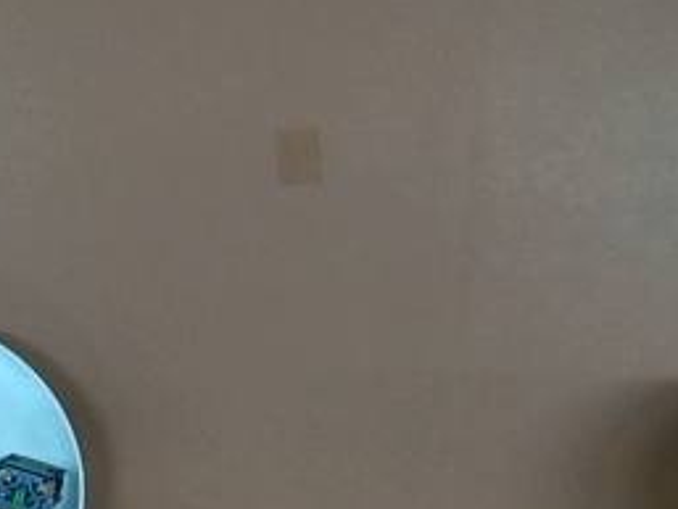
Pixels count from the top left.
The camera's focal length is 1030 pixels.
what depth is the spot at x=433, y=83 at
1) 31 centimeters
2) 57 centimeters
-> 2)
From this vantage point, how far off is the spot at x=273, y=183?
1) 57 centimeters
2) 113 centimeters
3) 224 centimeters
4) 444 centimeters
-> 1)
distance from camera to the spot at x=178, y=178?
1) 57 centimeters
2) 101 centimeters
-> 1)
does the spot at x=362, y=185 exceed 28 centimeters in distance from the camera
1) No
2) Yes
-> 2)
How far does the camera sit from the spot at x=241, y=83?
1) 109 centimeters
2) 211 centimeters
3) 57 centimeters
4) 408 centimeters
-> 3)
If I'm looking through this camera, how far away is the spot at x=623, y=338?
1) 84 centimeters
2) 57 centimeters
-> 2)
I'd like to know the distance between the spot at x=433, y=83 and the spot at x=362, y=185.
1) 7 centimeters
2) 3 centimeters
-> 1)
